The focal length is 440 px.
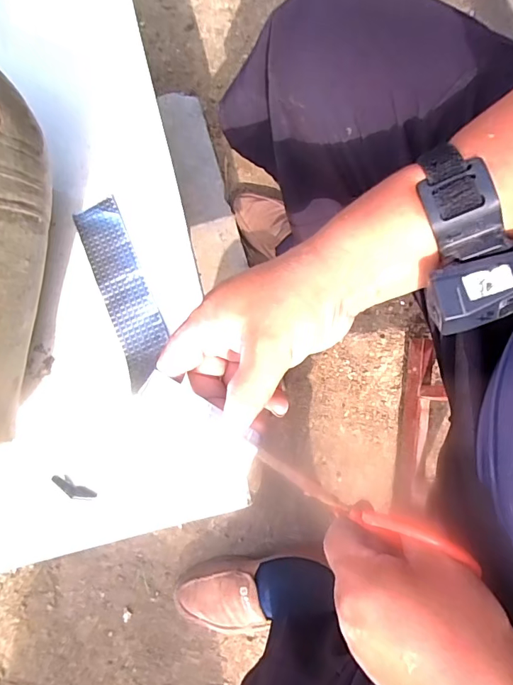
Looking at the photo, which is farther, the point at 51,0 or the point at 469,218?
the point at 51,0

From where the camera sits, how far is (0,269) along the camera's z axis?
0.264 m

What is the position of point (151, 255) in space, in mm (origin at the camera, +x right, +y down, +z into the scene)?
(-93, -77, 393)

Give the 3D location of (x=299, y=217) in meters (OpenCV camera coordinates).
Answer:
(0.045, -0.132, 0.467)

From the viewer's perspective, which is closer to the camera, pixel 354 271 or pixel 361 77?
pixel 354 271

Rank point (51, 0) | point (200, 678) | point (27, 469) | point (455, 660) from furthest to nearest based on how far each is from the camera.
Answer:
point (200, 678) → point (51, 0) → point (27, 469) → point (455, 660)

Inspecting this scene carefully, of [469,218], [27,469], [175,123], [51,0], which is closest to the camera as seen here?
[469,218]

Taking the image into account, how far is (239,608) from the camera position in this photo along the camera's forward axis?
2.027 ft

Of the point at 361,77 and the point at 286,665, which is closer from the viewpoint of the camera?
the point at 361,77

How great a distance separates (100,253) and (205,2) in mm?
774

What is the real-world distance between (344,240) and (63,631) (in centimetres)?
72.9

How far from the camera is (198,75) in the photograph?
84.8cm

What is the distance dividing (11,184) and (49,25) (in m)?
0.317

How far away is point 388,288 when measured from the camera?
274 mm

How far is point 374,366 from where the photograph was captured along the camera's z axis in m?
0.725

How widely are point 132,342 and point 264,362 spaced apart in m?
0.164

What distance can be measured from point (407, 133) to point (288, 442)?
0.507m

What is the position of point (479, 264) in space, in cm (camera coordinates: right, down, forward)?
(12.2, -4.2, 24.1)

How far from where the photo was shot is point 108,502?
350 millimetres

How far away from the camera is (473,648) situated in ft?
0.663

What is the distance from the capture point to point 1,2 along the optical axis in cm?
46.0

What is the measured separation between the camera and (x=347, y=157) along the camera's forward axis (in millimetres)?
337

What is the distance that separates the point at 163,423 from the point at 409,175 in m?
0.242
